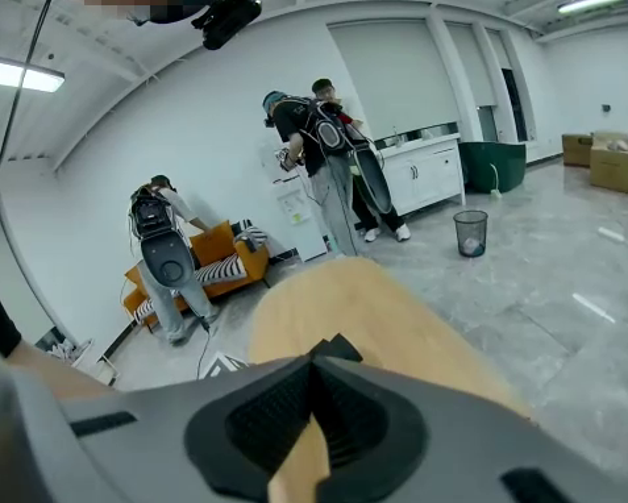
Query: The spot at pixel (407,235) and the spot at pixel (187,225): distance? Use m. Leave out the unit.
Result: 2.27
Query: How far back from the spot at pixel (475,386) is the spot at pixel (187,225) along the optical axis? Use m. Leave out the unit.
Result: 1.79
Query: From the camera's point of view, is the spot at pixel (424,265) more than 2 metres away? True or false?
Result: false
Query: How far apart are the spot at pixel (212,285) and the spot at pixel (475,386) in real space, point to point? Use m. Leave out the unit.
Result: 1.86
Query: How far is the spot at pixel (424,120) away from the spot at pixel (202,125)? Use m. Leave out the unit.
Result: 2.54
